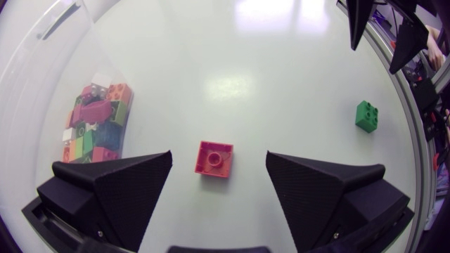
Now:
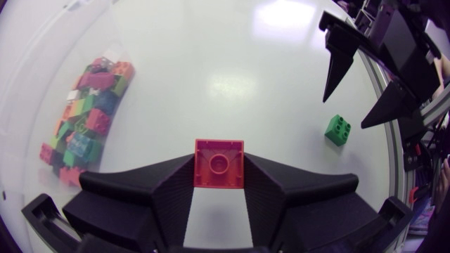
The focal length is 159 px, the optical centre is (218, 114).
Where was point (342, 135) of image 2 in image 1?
[372, 122]
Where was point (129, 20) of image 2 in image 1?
[114, 37]
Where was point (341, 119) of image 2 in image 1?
[368, 104]
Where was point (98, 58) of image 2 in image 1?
[87, 86]
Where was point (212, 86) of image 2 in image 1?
[229, 93]
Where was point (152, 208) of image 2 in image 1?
on the gripper
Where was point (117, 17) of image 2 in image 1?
[100, 37]
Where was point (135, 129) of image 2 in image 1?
hidden
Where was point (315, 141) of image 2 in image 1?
[347, 131]
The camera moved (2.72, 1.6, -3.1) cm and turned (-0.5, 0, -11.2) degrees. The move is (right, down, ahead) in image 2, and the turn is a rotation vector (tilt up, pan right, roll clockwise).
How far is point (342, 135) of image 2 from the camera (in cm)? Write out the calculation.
Same point in image 1: (372, 122)
Lens distortion: too large to triangulate
Depth ≈ 16.7 cm
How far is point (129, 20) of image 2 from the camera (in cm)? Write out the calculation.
Same point in image 1: (114, 37)
Lens distortion: too large to triangulate
Depth ≈ 35.2 cm
